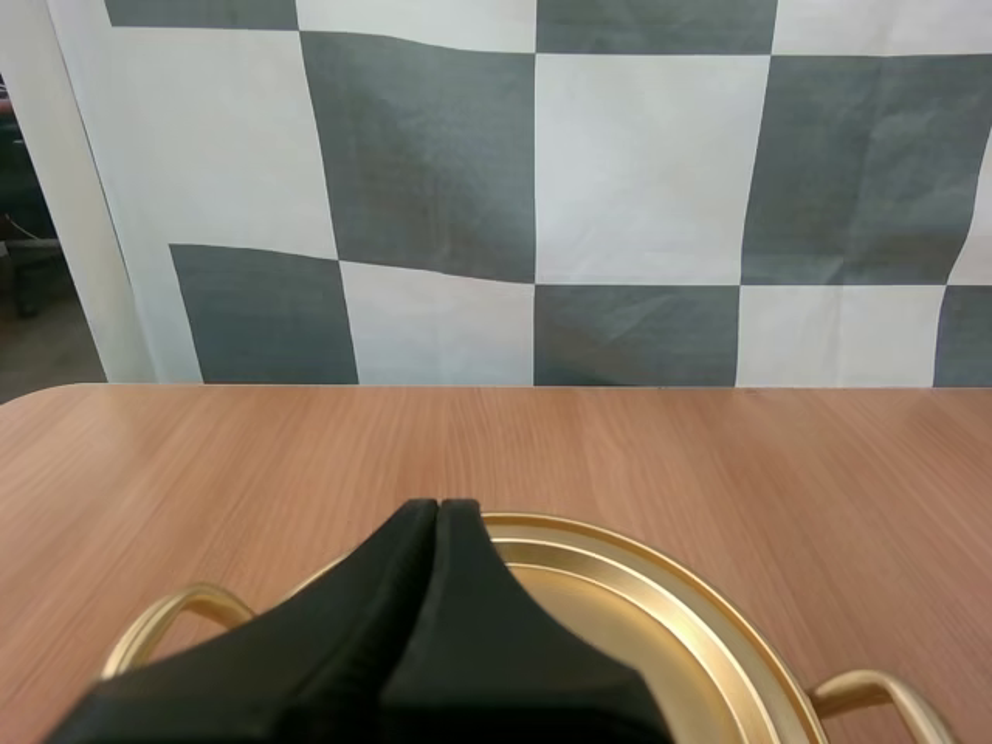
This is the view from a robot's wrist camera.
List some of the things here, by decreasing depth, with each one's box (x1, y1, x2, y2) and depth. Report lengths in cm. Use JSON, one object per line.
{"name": "checkered cloth", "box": [50, 0, 992, 386], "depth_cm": 43.7}
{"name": "round gold metal tray", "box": [102, 513, 955, 744], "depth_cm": 18.4}

